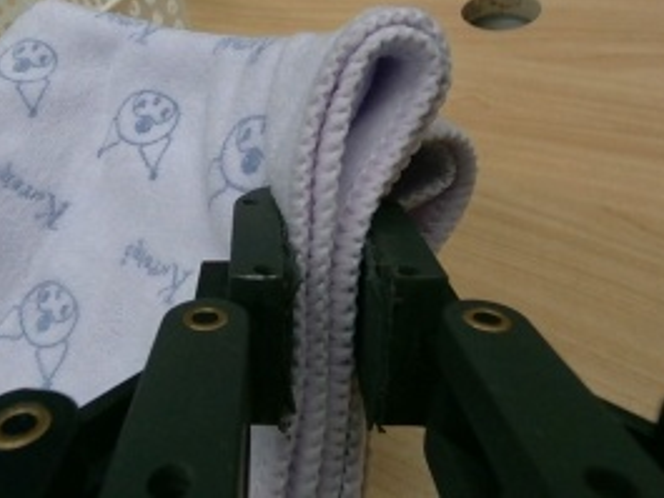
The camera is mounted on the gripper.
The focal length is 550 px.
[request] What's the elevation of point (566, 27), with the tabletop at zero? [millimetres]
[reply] 0 mm
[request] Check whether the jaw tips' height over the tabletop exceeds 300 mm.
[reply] no
